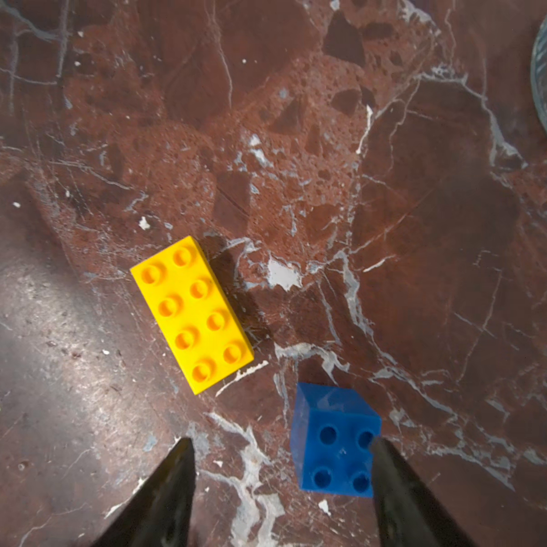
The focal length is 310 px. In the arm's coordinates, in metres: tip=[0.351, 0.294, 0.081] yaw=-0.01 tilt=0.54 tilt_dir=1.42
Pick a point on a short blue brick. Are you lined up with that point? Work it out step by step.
Short blue brick: pixel (335, 424)
Spot straight below the gripper: (271, 386)
Gap right in the image ≈ 0.025 m
Gap up in the image ≈ -0.005 m
Image right, in the arm's axes = (cos(yaw), sin(yaw)) = (cos(-0.01), sin(-0.01)) = (1.000, -0.010)
Image up, in the arm's axes = (-sin(yaw), cos(yaw)) = (0.010, 1.000)
Move = gap right × image right + gap up × image up = 0.025 × (1.000, -0.010) + (-0.005) × (0.010, 1.000) = (0.025, -0.005) m
Goal = tip + move = (0.351, 0.294) + (0.025, -0.005) = (0.376, 0.289) m
Length of the move = √(0.025² + (-0.005)²) = 0.025 m
Lined up (within 0.02 m)? 0.025 ≥ 0.02, so no
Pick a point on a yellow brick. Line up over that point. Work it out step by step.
Yellow brick: pixel (177, 281)
Spot straight below the gripper: (271, 386)
Gap right in the image ≈ -0.047 m
Gap up in the image ≈ 0.051 m
Image right, in the arm's axes = (cos(yaw), sin(yaw)) = (cos(-0.01), sin(-0.01)) = (1.000, -0.010)
Image up, in the arm's axes = (-sin(yaw), cos(yaw)) = (0.010, 1.000)
Move = gap right × image right + gap up × image up = -0.047 × (1.000, -0.010) + 0.051 × (0.010, 1.000) = (-0.046, 0.051) m
Goal = tip + move = (0.351, 0.294) + (-0.046, 0.051) = (0.305, 0.345) m
Length of the move = √((-0.046)² + 0.051²) = 0.069 m
Lined up before the move (within 0.02 m)? 0.069 ≥ 0.02, so no
